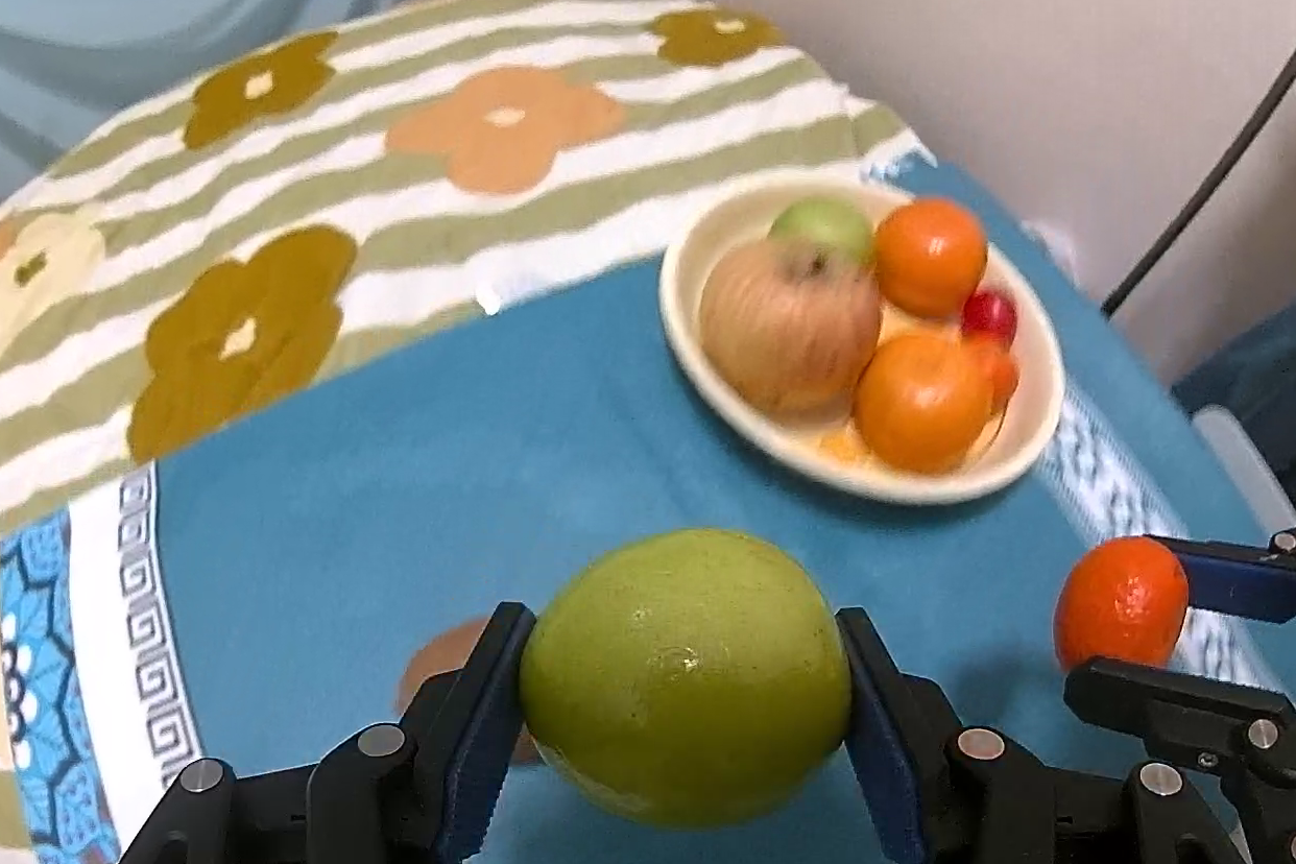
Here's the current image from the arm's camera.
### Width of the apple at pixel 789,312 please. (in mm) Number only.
69

